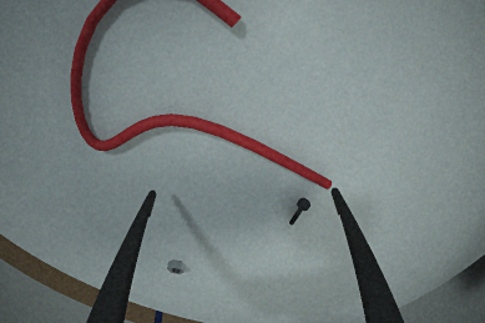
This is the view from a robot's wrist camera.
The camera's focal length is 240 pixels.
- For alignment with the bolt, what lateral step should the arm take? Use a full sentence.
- Measured sideways from the fingers, the position of the bolt is 4.2 centimetres right.
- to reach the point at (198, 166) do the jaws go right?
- No
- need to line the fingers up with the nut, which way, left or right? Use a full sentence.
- To reach the nut, the hand has to go left.
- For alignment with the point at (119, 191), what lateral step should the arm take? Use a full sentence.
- Measured sideways from the fingers, the position of the point at (119, 191) is 9.2 centimetres left.
